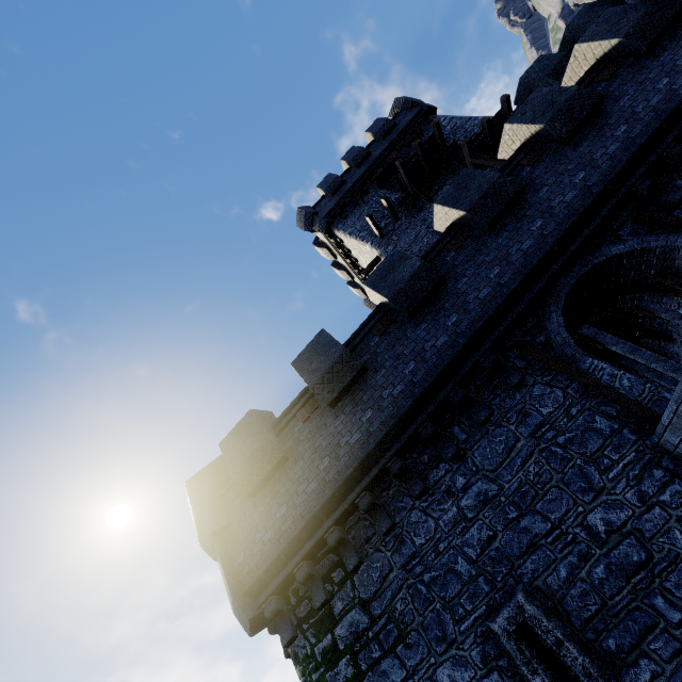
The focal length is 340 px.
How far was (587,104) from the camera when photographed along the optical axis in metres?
8.52

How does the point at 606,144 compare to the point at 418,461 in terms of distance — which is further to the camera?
the point at 606,144

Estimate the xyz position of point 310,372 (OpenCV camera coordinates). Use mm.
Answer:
(-792, 820, 8891)

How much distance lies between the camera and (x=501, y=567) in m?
5.77

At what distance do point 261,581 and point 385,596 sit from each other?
2.78 metres

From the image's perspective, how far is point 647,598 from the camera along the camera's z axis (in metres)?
4.78

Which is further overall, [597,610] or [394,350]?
[394,350]

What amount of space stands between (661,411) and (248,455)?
27.3ft

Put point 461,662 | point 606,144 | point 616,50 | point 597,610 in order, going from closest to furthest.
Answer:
point 597,610, point 461,662, point 606,144, point 616,50

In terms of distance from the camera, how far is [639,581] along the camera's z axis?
4891mm

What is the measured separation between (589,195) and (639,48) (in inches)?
185

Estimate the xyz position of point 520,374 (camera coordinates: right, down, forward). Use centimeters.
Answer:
(364, 68, 691)

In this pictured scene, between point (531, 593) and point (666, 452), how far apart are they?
3.05 metres

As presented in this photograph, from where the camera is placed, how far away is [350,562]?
22.8ft

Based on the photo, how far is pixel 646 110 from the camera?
794 cm

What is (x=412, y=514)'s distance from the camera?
6.91 metres

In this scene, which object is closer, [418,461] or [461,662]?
[461,662]

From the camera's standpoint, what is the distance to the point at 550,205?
8.09m

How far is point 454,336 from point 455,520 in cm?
377

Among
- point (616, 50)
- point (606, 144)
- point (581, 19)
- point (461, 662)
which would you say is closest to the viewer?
point (461, 662)

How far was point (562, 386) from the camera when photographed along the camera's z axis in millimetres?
6586

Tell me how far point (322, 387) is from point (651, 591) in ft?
21.6

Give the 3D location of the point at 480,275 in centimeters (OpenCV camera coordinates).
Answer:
(334, -157, 819)
